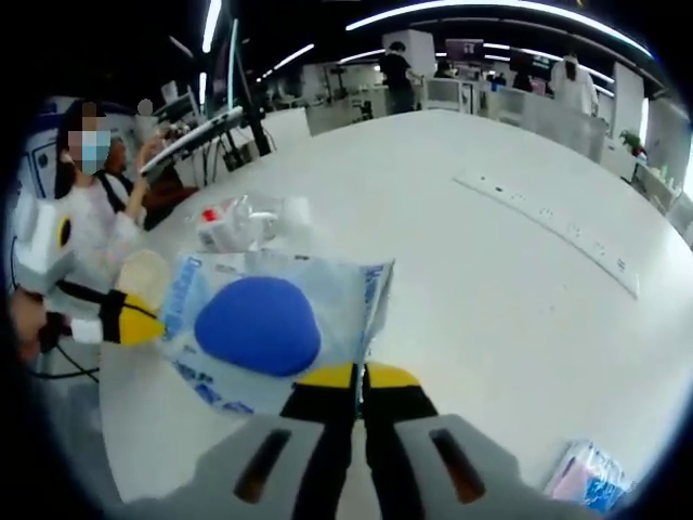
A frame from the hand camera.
**Between the bottle @ (240, 222) and the packet @ (270, 325), what's closest to the camera?**
The packet.

**Please determine how far apart the bottle @ (240, 222) and the packet @ (270, 325) are.**
About 106 millimetres.

**From the camera, how far is the point at (442, 285)?**
About 162 millimetres.

**is the camera less than 200 millimetres away from the point at (360, 197)
Reply YES or NO.**
NO.

**I'm trying to tell which is farther from the camera, the point at (252, 353) or the point at (509, 108).**
The point at (509, 108).

**How far into the scene is the point at (539, 234), counting from the camera?**
About 180 millimetres.

**Let me know the depth of the point at (190, 178).**
About 1316 millimetres.

